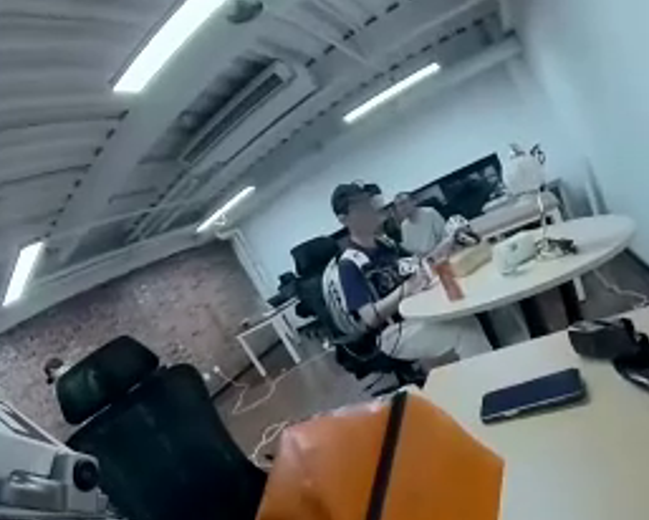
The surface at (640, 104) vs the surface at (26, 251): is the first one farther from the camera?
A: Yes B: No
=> B: No
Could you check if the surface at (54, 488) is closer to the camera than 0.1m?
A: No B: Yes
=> A: No
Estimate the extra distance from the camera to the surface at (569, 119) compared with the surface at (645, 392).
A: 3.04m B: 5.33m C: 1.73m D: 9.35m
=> A: 3.04m
